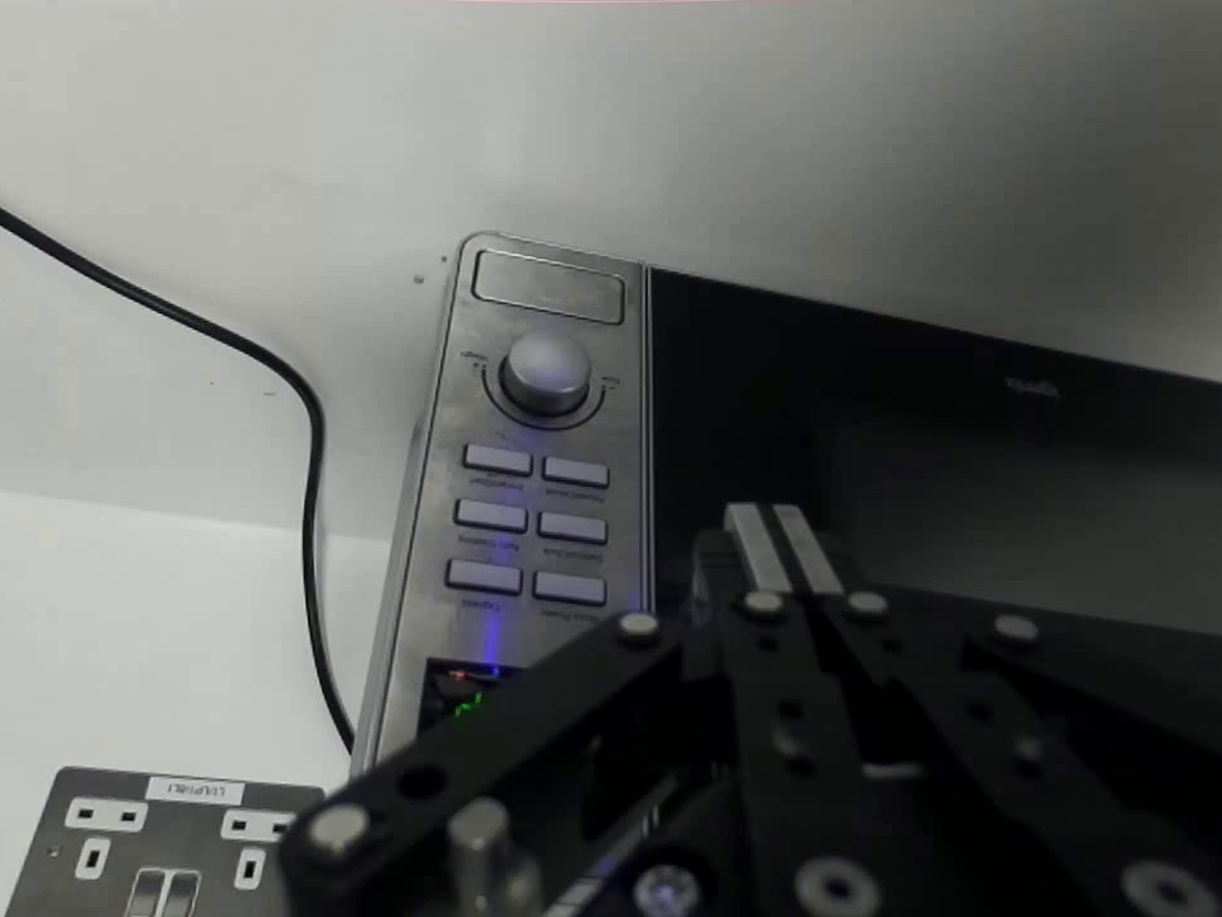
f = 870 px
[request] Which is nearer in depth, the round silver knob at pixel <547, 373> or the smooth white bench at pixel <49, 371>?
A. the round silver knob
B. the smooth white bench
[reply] A
